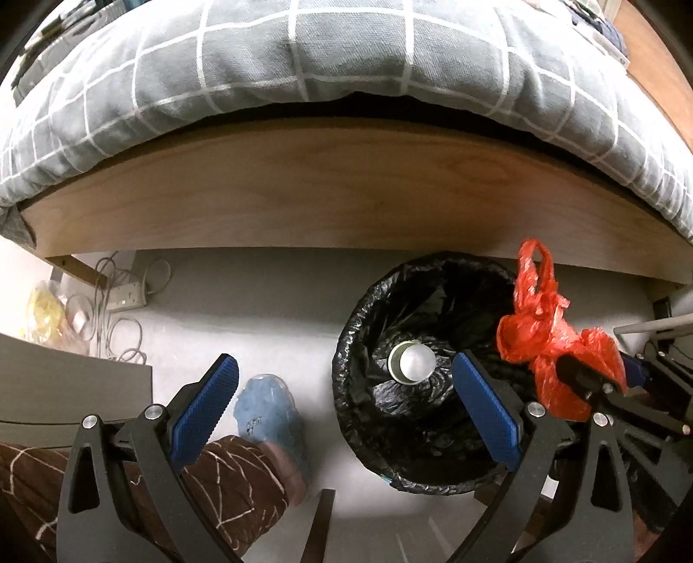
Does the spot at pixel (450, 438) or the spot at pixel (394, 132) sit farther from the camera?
the spot at pixel (450, 438)
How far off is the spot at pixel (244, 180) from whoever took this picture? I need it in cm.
18.7 cm
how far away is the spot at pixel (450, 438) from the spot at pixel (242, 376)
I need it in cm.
39.8 cm
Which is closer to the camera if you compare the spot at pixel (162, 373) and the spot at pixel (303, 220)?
the spot at pixel (303, 220)
